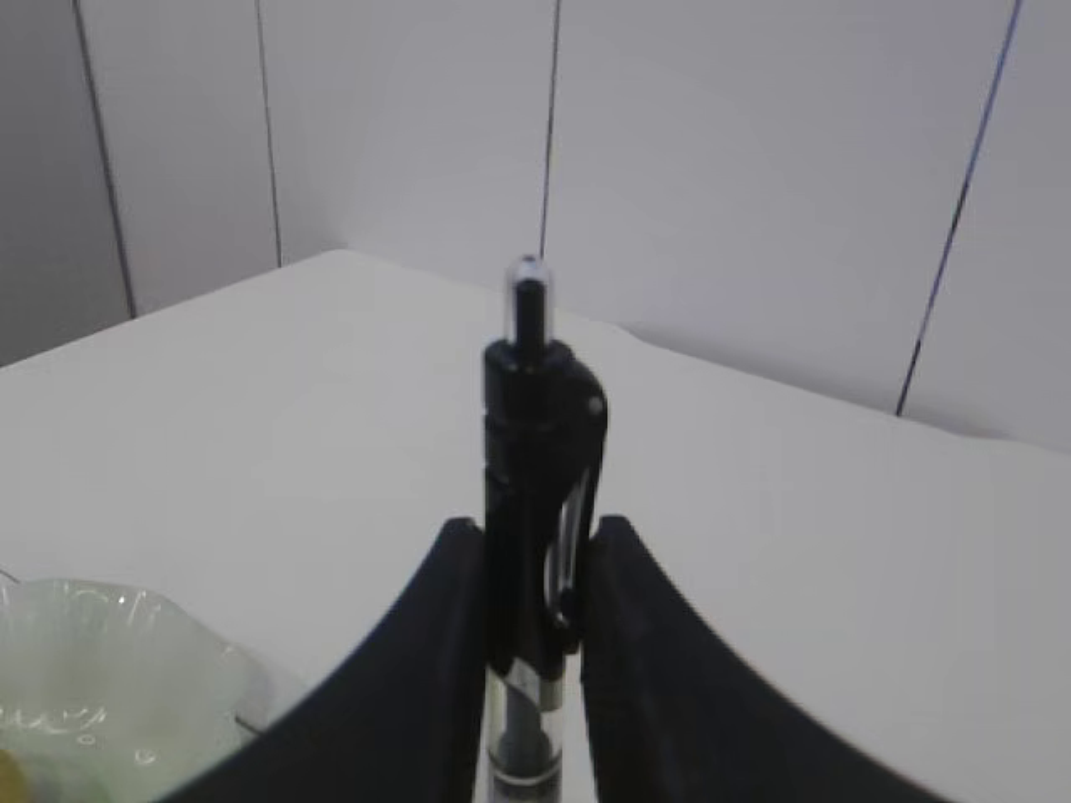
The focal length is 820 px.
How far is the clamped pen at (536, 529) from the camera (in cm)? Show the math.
Real size: about 1.4 cm
Edges: (485, 530), (589, 529)
Size in the image = sqrt((589 - 485)^2 + (530 - 529)^2) = 104 px
Distance = focal length * real size / size in the image = 820 * 1.4 / 104 = 11.0 cm
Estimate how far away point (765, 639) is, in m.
0.503
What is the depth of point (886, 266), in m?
0.738
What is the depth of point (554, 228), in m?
0.896
